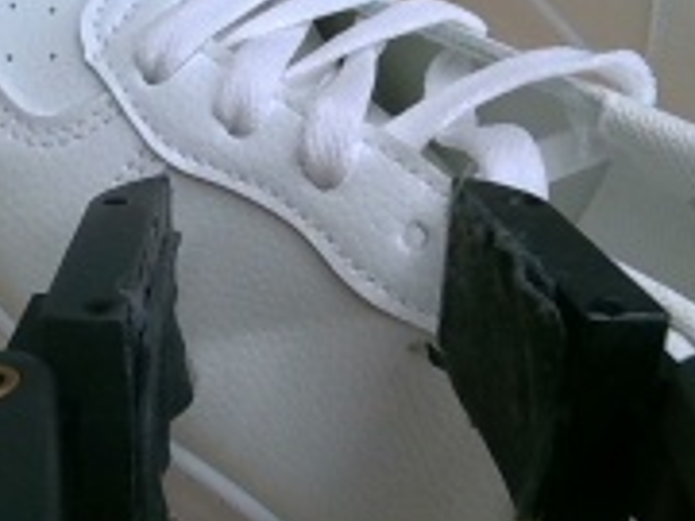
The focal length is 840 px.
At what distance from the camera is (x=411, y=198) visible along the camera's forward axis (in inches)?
4.46

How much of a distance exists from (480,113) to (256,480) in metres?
0.071

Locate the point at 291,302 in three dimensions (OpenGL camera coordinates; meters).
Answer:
(-0.009, -0.007, -0.133)

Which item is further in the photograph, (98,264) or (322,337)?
(322,337)

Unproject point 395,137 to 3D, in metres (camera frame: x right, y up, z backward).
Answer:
(0.006, 0.017, -0.118)

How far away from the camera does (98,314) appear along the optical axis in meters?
0.075

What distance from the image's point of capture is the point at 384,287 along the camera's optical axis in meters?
0.113

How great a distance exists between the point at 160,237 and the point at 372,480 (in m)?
0.061

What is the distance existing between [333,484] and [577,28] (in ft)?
0.589

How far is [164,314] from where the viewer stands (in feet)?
0.308

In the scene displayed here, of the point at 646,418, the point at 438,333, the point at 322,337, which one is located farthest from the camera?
the point at 322,337

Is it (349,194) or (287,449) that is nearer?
(349,194)

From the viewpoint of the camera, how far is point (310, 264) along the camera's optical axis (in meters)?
0.131

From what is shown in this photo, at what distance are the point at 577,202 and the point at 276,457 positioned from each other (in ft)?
0.208

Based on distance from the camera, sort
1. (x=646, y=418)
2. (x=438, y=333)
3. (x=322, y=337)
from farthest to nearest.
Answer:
1. (x=322, y=337)
2. (x=438, y=333)
3. (x=646, y=418)

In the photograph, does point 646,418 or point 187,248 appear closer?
point 646,418

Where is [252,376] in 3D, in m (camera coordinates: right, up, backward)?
(-0.016, -0.019, -0.137)

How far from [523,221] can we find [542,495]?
2.9 centimetres

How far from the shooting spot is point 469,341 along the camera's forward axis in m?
0.100

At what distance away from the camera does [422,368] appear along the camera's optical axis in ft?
0.377

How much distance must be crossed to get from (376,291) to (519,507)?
0.118ft

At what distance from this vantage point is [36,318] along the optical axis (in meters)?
0.080

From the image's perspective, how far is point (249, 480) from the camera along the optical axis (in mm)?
144
